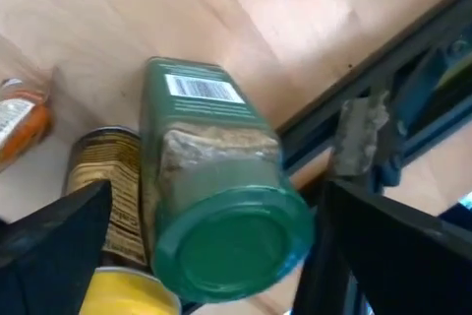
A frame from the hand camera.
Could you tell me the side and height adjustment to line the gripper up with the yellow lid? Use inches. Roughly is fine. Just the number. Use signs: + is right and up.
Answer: (-1, -1)
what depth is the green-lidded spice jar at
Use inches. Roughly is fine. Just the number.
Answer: 3
